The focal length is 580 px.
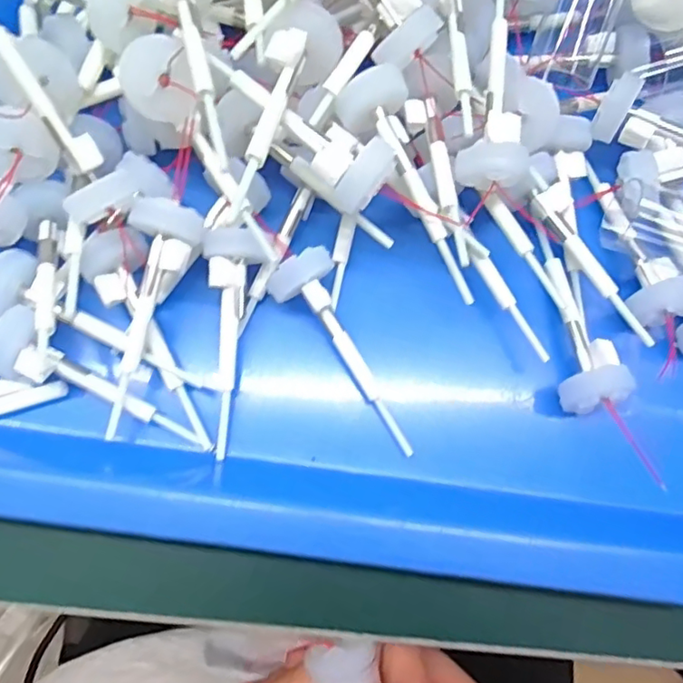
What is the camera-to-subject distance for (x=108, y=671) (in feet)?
1.107

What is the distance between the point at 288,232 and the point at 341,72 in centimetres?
4.8

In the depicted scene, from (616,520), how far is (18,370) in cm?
17.5

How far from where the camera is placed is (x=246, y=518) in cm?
15.3

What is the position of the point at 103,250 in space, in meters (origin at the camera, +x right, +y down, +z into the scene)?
(-0.068, -0.026, 0.167)

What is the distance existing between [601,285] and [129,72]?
0.145 m

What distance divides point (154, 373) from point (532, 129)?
0.133 metres

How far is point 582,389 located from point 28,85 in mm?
168

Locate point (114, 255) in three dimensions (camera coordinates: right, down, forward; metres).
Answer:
(-0.066, -0.025, 0.169)

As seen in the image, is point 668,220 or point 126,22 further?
point 668,220

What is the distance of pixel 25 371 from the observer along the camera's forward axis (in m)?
0.169

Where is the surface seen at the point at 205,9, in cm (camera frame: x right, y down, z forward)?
(-3.8, -9.3, 16.3)

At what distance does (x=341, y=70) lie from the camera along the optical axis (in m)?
0.160

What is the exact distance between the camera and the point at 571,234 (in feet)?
0.576

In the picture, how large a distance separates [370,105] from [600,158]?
3.17 inches

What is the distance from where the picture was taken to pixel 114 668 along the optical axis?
1.109 feet

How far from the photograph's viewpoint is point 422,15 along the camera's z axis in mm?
157

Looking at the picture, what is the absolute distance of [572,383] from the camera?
6.48 inches

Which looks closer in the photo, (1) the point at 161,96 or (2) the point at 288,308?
(1) the point at 161,96

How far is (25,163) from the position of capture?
0.528ft

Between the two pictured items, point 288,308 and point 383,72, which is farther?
point 288,308
